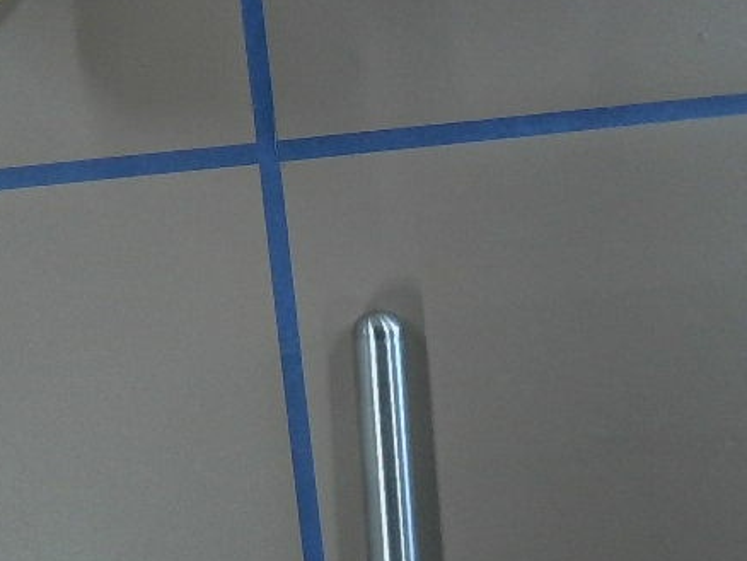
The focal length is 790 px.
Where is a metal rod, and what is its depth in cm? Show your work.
Position in the image: (379, 335)
Edges: (367, 496), (412, 493)
Span in the image = √((412 - 367)² + (496 - 493)²) = 45 px
True span ≈ 2.1 cm
Distance from the camera = focal length · true span / span in the image = 790 · 2.1 / 45 = 36.9 cm
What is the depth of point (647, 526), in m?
0.38
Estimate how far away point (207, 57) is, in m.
0.36
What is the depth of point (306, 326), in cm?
37.0
